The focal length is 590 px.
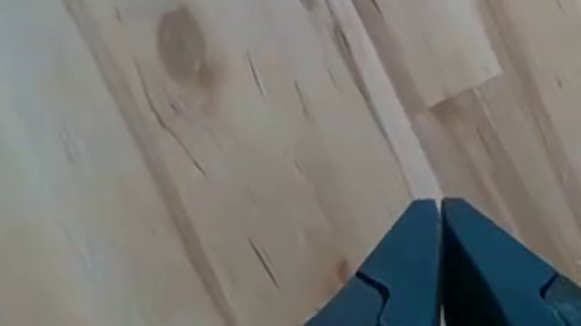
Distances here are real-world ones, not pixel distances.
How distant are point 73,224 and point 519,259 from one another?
0.177 meters

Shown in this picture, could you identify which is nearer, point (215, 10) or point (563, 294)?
point (563, 294)

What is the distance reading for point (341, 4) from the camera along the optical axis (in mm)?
227

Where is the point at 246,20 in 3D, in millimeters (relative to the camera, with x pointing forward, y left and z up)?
(226, 16, 54)

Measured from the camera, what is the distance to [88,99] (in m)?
0.223

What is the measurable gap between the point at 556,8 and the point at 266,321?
16.8 centimetres

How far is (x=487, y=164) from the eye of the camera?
22.4 cm

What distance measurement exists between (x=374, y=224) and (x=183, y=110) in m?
0.082

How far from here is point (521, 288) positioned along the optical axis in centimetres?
6.9

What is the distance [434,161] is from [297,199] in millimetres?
54

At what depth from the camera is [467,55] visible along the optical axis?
0.226m

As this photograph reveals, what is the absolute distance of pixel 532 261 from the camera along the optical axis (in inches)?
2.96

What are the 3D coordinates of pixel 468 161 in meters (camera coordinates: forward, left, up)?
(0.224, -0.070, 0.001)

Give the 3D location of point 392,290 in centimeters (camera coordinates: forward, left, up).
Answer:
(7.0, -1.2, -1.5)

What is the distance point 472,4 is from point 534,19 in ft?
0.088

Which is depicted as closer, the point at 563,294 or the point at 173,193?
the point at 563,294

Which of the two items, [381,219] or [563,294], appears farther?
[381,219]

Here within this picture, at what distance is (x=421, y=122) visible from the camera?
0.225 meters

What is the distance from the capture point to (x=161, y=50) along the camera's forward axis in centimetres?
22.5

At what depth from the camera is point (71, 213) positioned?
0.221 meters
